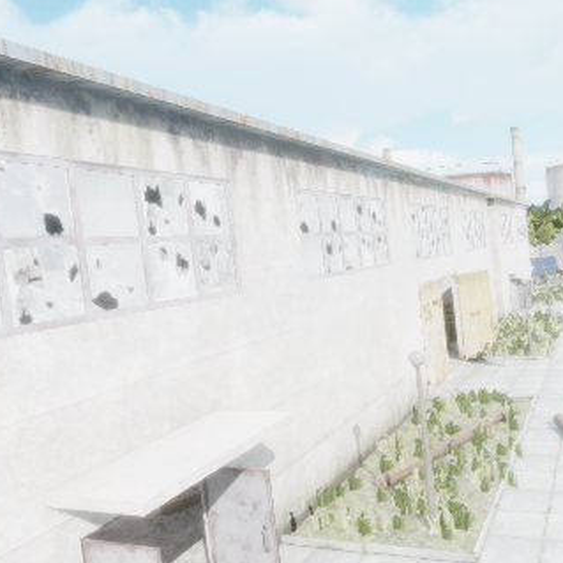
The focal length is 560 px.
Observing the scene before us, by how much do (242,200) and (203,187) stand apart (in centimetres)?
1212

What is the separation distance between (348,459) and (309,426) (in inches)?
86.0

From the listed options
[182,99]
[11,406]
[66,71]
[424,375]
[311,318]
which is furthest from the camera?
[424,375]

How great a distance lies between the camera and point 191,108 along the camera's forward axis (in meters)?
9.24

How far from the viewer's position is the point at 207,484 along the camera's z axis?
9402mm

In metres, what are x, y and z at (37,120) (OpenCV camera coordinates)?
(-2.87, -1.95, 7.44)

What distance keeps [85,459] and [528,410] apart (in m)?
13.1

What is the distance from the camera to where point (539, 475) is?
39.1ft

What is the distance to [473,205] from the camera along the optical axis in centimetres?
2898

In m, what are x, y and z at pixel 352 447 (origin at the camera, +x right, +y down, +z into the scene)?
(1.83, 4.16, 14.04)

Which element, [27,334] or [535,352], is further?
[535,352]

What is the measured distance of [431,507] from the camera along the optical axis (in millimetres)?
10354

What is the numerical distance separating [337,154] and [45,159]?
8.29 meters

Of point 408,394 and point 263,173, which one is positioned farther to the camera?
point 408,394

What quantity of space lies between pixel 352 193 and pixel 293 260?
391cm

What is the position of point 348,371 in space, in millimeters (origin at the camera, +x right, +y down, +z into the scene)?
(1762, 2285, 14222)

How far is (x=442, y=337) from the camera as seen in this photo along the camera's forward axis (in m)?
21.6

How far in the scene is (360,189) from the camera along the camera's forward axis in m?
15.9

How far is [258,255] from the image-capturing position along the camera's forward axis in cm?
1122

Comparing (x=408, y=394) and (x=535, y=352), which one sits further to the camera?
(x=535, y=352)

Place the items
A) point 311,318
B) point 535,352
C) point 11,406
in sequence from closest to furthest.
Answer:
point 11,406 < point 311,318 < point 535,352

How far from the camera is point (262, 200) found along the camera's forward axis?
1149cm

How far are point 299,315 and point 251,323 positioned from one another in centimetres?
179
